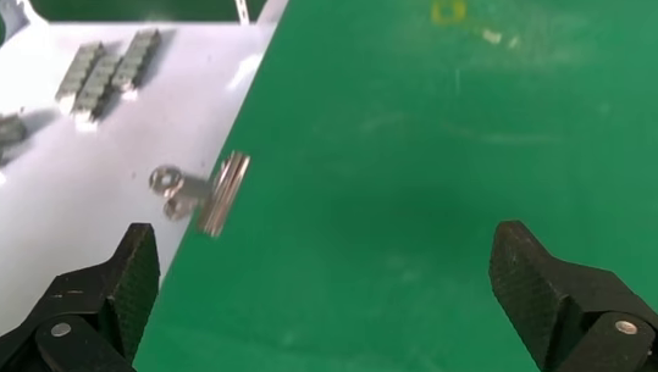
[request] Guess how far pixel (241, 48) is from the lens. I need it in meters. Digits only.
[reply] 0.678
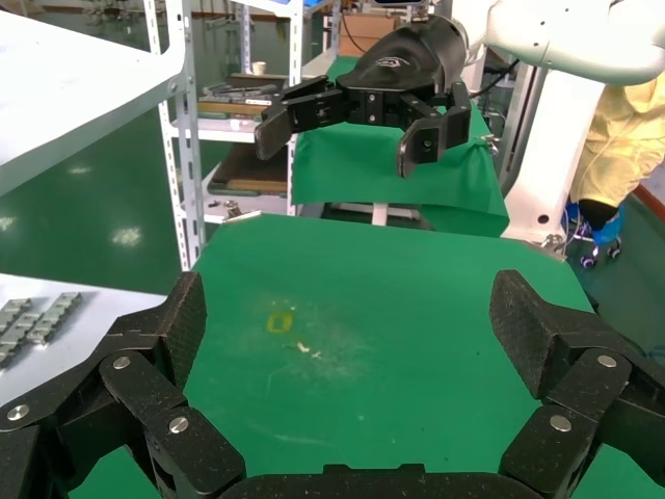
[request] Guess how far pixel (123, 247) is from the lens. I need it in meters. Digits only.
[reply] 2.058
